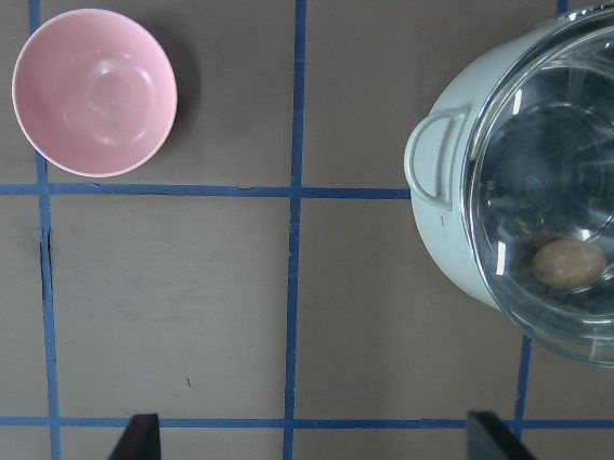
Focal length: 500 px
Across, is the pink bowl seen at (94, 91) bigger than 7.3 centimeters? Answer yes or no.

yes

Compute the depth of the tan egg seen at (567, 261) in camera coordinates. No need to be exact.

42 centimeters

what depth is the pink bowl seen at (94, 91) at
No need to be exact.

46 centimeters

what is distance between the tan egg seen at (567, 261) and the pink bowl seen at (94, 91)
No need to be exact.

44 centimeters

